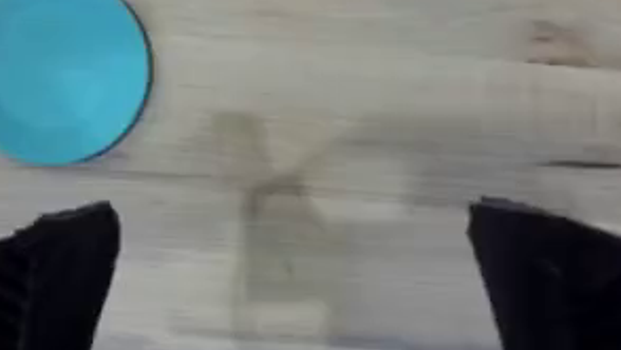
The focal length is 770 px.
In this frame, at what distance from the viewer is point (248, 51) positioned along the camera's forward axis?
1.520ft

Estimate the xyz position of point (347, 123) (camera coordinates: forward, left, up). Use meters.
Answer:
(0.464, -0.022, 0.031)

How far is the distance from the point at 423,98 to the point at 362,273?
11.1cm

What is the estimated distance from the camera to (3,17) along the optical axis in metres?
0.46

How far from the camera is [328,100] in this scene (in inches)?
18.27

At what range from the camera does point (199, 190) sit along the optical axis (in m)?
0.46

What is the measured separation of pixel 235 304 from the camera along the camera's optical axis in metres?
0.46

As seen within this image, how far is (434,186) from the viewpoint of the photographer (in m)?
0.47

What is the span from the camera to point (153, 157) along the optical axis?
0.46m

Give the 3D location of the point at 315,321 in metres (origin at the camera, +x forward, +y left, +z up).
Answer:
(0.464, -0.003, -0.088)

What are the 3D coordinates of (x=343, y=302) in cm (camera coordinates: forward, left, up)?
(46.4, -1.9, -7.6)

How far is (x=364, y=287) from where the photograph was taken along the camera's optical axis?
46.4 cm

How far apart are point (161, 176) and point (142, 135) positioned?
0.088 feet

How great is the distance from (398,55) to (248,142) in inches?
4.09

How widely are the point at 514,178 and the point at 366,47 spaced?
118 millimetres

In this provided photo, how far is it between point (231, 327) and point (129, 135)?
0.429 feet

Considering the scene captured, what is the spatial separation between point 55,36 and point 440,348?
296 mm

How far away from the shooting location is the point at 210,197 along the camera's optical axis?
1.520 feet
